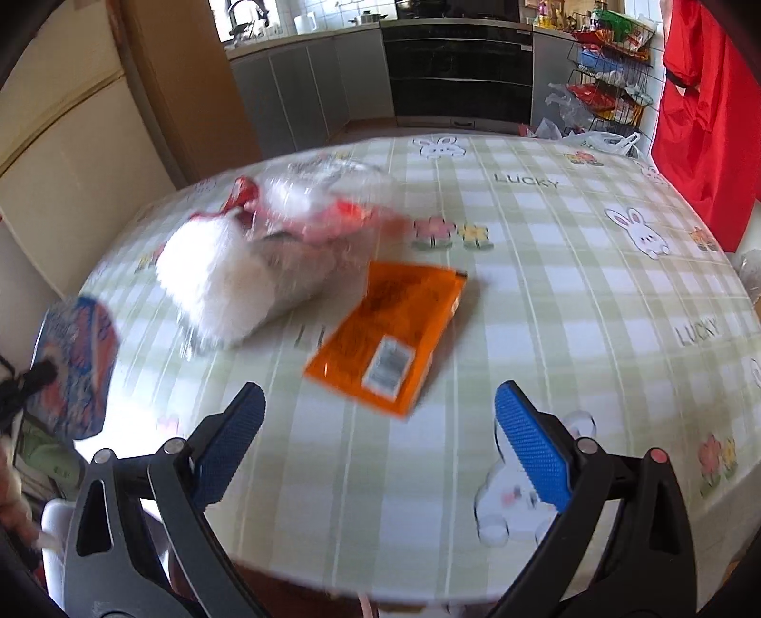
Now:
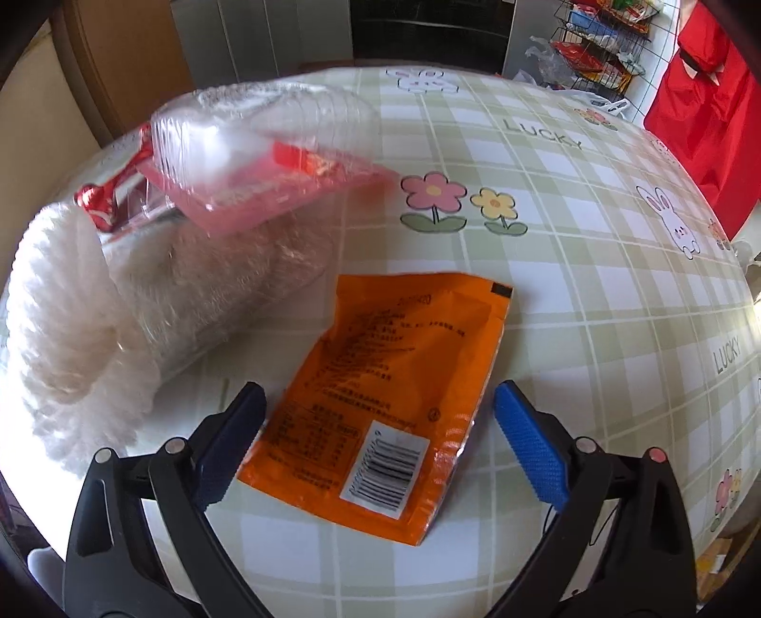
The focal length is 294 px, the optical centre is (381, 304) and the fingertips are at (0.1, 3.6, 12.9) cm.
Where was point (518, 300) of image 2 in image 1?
[478, 285]
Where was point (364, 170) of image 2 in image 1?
[390, 215]
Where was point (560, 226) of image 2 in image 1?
[520, 242]
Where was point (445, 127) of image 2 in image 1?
[449, 184]
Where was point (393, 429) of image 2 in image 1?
[395, 340]
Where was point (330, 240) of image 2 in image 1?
[369, 253]
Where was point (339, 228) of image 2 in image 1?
[375, 247]
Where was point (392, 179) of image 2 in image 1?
[408, 220]
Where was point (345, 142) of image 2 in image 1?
[377, 199]
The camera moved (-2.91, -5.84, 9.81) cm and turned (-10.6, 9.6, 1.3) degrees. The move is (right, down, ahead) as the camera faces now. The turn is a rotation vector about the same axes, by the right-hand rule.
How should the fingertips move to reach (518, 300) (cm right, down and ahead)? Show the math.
Same point in image 1: (478, 285)
Lens distortion: small
Corrected for the turn = (478, 285) rotated by (10.6, -9.6, -1.3) degrees = (427, 229)
Parallax in x = 427 - 518 = -91 px
Pixels from centre = 427 - 381 = 46 px
Depth = (focal length * move right - pixels from centre * move ahead) / parallax = (294 * (-2.91) - 46 * 9.81) / (-91) = (-855.54 - 451.26) / (-91) = -1306.8 / (-91) = 14.4 cm
Right of the camera ≈ 7.3 cm
Down from the camera ≈ -0.2 cm
Offset = (right, down, depth) - fingertips = (7.3, -0.2, 14.4) - (0.1, 3.6, 12.9) = (7.2, -3.8, 1.5) cm
If I closed now, would that point be between the fingertips? no
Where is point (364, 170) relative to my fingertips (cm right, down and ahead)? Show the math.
Same point in image 1: (390, 215)
Lens distortion: small
Corrected for the turn = (390, 215) rotated by (10.6, -9.6, -1.3) degrees = (336, 150)
Parallax in x = 336 - 364 = -28 px
Pixels from centre = 336 - 381 = -45 px
Depth = (focal length * move right - pixels from centre * move ahead) / parallax = (294 * (-2.91) - (-45) * 9.81) / (-28) = (-855.54 - (-441.45)) / (-28) = -414.09 / (-28) = 14.8 cm
Right of the camera ≈ -0.9 cm
Down from the camera ≈ -7.3 cm
Offset = (right, down, depth) - fingertips = (-0.9, -7.3, 14.8) - (0.1, 3.6, 12.9) = (-1.0, -10.9, 1.9) cm
If I closed now, would that point be between the fingertips? no
